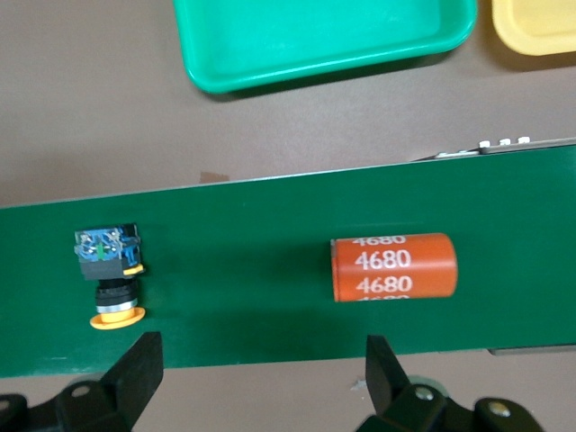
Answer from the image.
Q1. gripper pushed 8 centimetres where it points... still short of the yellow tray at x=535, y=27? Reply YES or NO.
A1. YES

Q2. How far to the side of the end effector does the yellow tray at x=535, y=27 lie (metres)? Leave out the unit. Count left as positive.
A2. -0.226

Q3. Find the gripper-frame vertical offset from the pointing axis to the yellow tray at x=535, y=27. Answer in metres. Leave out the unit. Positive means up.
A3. 0.208

